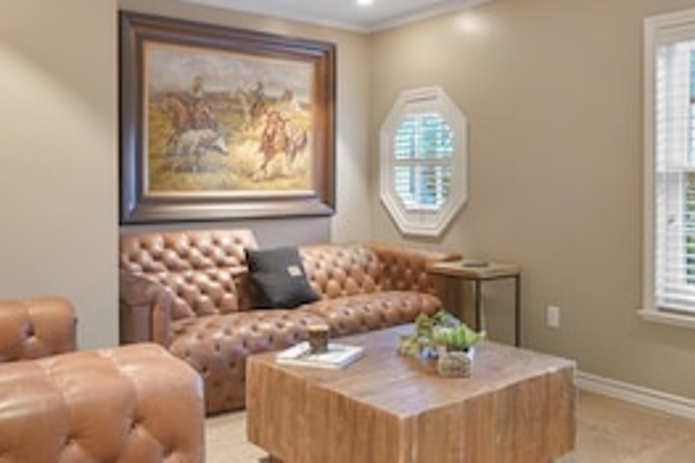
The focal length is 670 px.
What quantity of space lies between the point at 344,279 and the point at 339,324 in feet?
2.85

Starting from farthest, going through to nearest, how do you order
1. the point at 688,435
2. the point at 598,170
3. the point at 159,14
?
the point at 159,14
the point at 598,170
the point at 688,435

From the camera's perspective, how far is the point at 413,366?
3035mm

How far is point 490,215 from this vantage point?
15.8 feet

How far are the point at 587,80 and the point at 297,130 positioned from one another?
7.71ft

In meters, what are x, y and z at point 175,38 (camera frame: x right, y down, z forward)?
(-1.19, -1.38, 4.79)

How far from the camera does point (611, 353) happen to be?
4.05 m

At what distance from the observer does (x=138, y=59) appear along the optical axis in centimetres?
464

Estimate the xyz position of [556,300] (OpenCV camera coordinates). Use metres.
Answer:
(1.40, 0.45, 4.37)

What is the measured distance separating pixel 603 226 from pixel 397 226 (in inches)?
77.9

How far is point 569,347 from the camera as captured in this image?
14.1 feet

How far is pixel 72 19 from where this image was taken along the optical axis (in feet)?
10.9

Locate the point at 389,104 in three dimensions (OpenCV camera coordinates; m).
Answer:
(0.39, -1.10, 5.69)

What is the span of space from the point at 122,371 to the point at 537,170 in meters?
3.31

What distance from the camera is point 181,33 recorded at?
15.8ft

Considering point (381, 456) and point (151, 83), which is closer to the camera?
point (381, 456)

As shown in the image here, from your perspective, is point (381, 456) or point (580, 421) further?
point (580, 421)

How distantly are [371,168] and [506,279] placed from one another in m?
1.77

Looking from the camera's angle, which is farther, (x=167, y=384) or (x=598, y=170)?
(x=598, y=170)

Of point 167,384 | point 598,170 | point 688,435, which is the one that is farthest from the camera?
point 598,170

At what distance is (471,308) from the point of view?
4856mm

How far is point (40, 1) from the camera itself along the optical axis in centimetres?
325

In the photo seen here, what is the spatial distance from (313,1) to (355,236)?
6.58 feet
